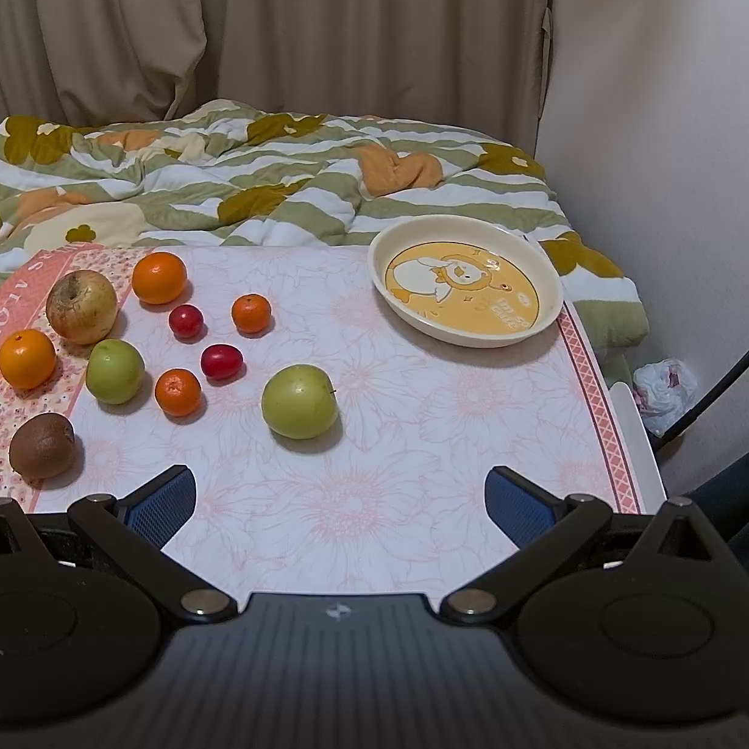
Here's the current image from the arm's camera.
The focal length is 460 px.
Prompt: I'd like to know the width of the green apple near (298,395). Tell me briefly.
Response: Something like 52mm.

Prompt: What's the straight distance from the green apple near (298,395) over to the soft striped blanket near (230,172)? Tell me briefly.
Response: 879mm or so.

Prompt: When you look at this photo, can you tell me which of the two, the soft striped blanket or the green apple near (298,395), is positioned farther away from the camera that took it? Tell me briefly.
Response: Looks like the soft striped blanket.

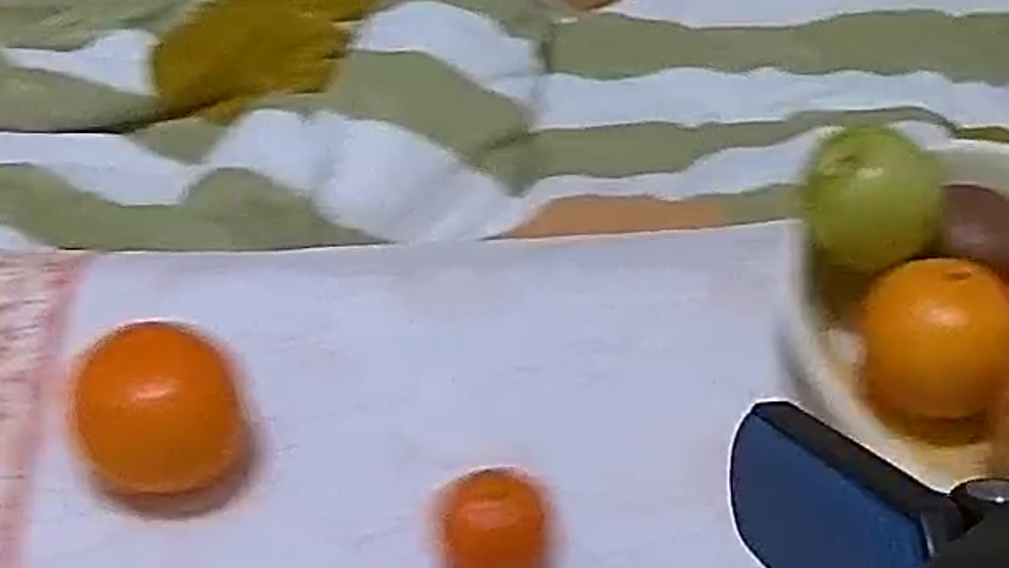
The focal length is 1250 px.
Prompt: I'd like to know the width of the large round orange near (160,423). Tell me briefly.
Response: Something like 52mm.

Prompt: What's the straight distance from the small orange mandarin near (493,522) over to the large round orange near (160,423)? Tell me briefly.
Response: 103mm or so.

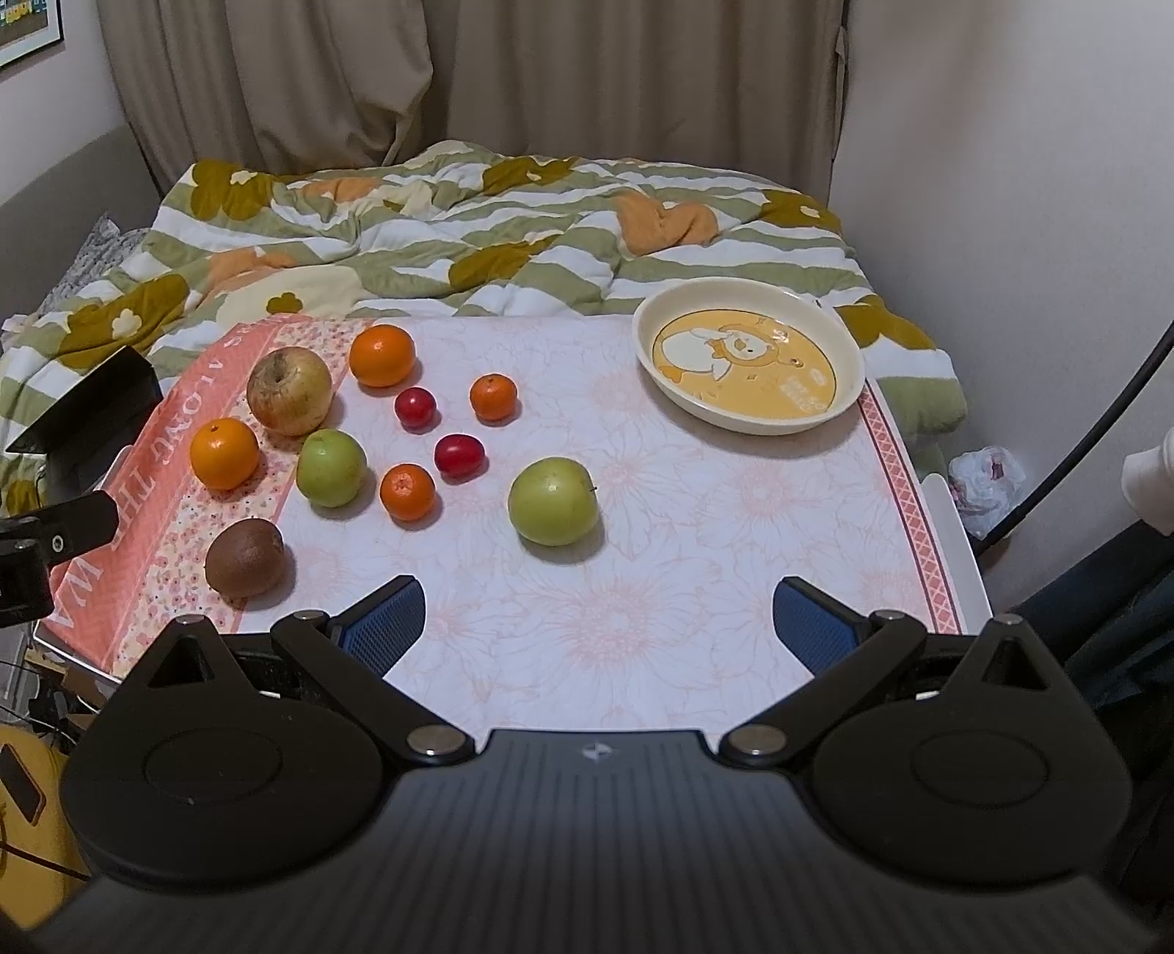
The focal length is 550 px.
Prompt: What's the straight distance from the green apple near (552,494) over to the soft striped blanket near (462,230)? Tell me briefly.
Response: 874mm or so.

